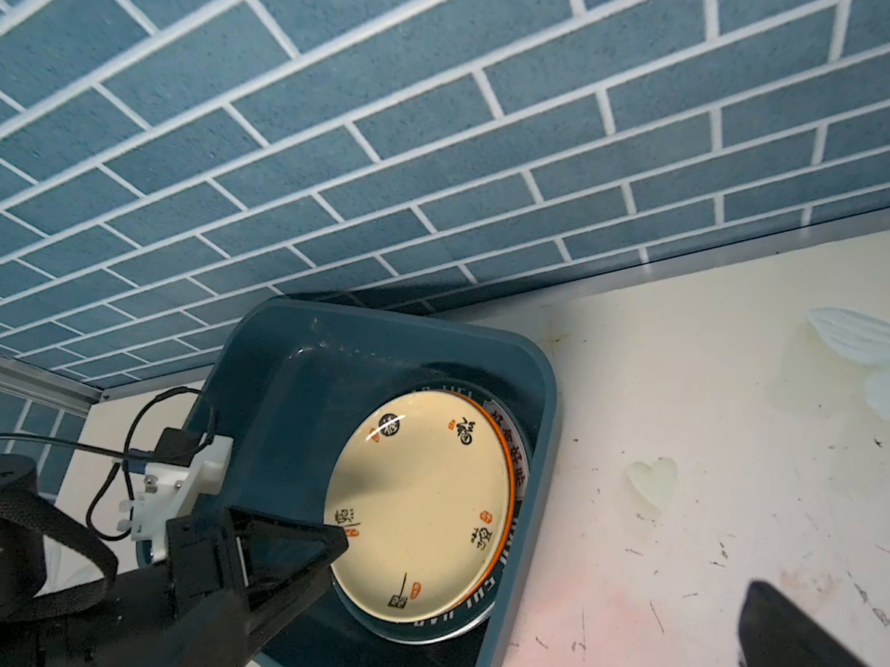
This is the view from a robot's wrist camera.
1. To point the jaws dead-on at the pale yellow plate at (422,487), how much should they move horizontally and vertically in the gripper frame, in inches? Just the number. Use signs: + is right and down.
[-1.8, 7.7]
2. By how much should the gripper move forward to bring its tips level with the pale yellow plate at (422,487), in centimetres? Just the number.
23.2
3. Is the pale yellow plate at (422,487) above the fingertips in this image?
yes
